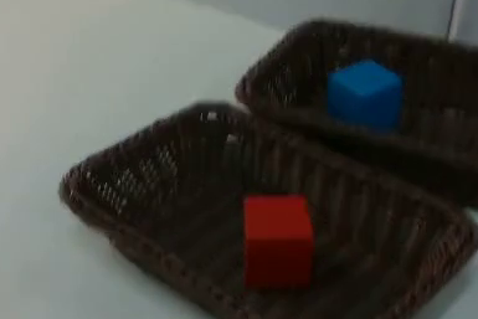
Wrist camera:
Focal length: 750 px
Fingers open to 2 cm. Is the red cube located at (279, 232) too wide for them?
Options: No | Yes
Yes
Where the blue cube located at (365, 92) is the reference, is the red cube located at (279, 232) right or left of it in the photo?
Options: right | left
left
